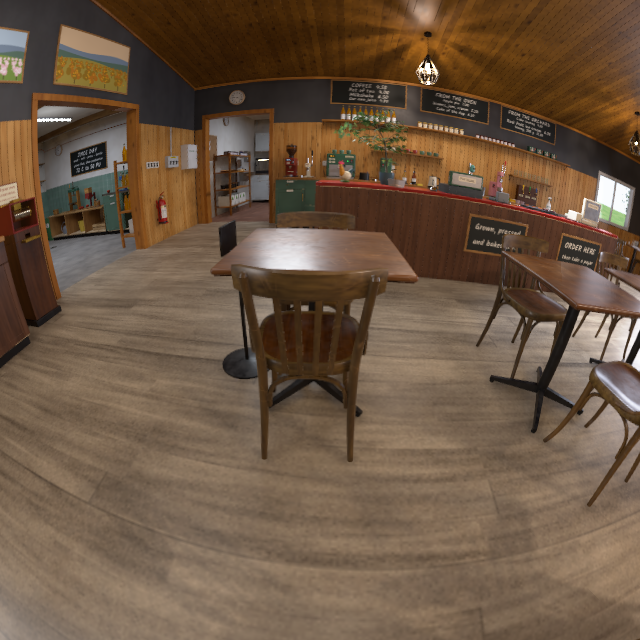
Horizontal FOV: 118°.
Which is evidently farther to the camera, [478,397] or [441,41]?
[441,41]

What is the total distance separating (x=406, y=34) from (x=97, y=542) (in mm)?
5497

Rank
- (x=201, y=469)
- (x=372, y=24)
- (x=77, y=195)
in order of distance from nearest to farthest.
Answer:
1. (x=201, y=469)
2. (x=372, y=24)
3. (x=77, y=195)

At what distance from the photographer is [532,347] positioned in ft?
6.428

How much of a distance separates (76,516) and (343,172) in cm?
337.2

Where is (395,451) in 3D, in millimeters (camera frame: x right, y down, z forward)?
(322, 561, 1214)

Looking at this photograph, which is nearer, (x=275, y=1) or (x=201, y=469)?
(x=201, y=469)

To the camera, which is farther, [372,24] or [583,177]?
[583,177]

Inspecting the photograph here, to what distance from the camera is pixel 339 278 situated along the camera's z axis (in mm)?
779

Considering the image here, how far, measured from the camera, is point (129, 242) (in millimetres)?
4581

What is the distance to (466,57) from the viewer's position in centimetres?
303.7

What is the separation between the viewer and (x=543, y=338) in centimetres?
208.0

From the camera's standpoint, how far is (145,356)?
5.718 feet

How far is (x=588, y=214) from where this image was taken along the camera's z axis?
104.70 inches

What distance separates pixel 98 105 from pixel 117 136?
3309 mm

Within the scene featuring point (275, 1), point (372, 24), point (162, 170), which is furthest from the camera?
point (162, 170)

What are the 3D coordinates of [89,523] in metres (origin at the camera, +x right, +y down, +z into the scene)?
(-0.867, 0.765, 0.754)

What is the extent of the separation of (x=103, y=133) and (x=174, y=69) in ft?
8.858

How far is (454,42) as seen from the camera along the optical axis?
2.754 m

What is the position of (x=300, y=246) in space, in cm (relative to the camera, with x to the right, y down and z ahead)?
(-7.9, -29.7, 122.5)

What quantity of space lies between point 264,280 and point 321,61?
16.562 ft

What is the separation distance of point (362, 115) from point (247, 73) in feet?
9.829

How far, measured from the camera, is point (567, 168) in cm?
439.4
